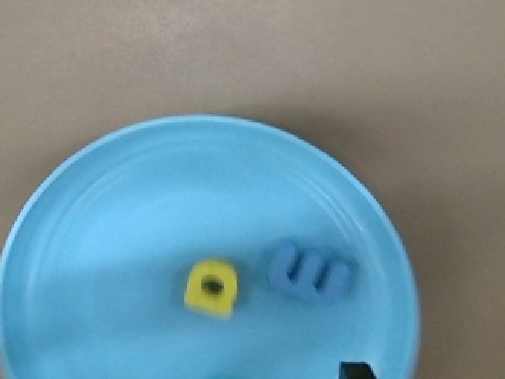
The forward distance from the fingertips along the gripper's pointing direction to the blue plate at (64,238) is 12.1 cm.
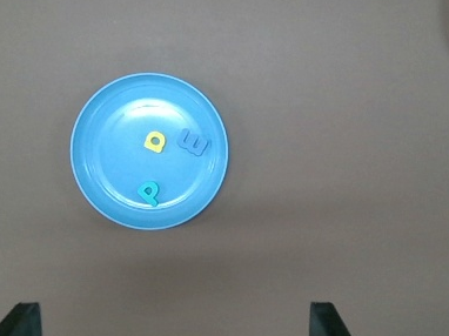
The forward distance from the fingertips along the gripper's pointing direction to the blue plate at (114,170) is 42.2 cm.
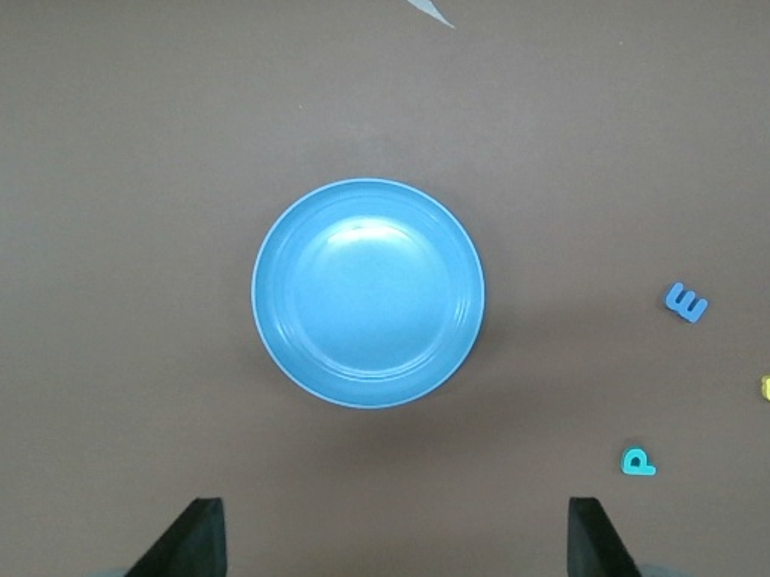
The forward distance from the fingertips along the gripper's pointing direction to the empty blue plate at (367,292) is 35.1 cm.
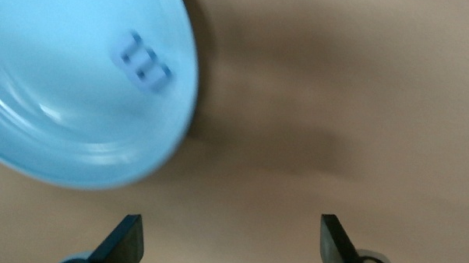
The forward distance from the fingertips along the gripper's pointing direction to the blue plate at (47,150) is 6.4 cm.
